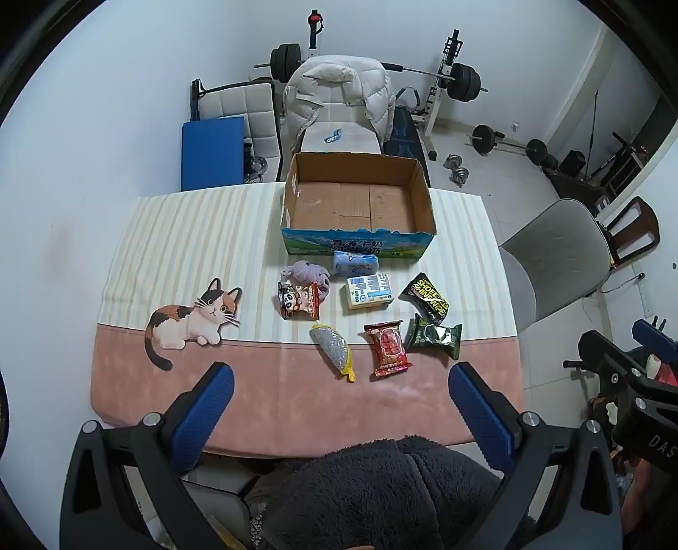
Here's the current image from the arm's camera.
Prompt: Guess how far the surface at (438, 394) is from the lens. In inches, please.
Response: 19.1 in

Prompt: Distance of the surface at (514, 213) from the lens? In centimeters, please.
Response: 162.9 cm

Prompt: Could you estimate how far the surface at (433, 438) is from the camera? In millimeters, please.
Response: 447 mm

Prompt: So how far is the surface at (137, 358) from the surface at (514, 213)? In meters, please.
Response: 2.275 m

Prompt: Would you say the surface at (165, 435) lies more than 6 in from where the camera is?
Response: no

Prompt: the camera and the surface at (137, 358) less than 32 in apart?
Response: yes

